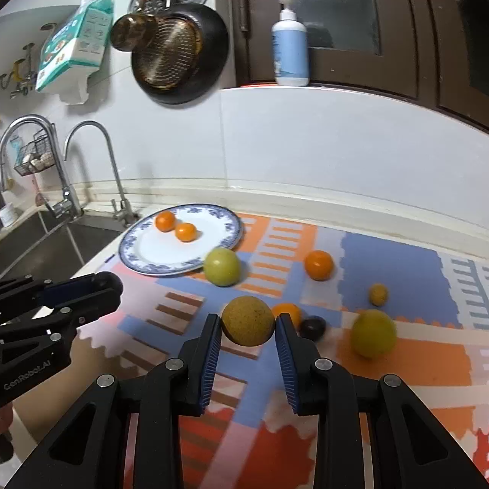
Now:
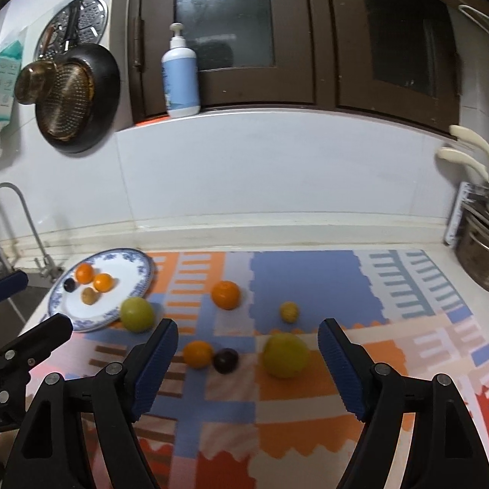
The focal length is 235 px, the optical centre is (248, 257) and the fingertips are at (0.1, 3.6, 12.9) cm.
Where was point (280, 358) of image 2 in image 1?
[372, 335]
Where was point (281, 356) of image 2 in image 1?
[374, 334]
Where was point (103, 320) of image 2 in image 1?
[182, 267]
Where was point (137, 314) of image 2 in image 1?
[223, 266]
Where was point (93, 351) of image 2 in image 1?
[163, 297]
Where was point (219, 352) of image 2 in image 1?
[308, 319]
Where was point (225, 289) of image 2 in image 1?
[320, 258]
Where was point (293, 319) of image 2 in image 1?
[381, 302]
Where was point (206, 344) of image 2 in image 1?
[296, 308]
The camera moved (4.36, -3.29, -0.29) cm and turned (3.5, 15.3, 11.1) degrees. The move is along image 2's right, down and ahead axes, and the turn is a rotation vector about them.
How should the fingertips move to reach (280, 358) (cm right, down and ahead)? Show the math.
Match in image 1: (372, 335)
Lens distortion: too large to triangulate
Depth by eye ≈ 21.1 cm
Right of the camera ≈ 3.1 cm
Down from the camera ≈ 9.8 cm
From the fingertips = (right, down, depth) - fingertips = (3.1, 9.8, 21.1) - (0.1, 3.6, 12.9) = (3.0, 6.2, 8.2) cm
Between the fingers? no
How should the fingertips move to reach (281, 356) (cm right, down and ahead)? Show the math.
Match in image 1: (374, 334)
Lens distortion: too large to triangulate
Depth by eye ≈ 21.1 cm
Right of the camera ≈ 3.2 cm
Down from the camera ≈ 9.6 cm
From the fingertips = (right, down, depth) - fingertips = (3.2, 9.6, 21.1) - (0.1, 3.6, 12.9) = (3.1, 6.0, 8.2) cm
Between the fingers? no
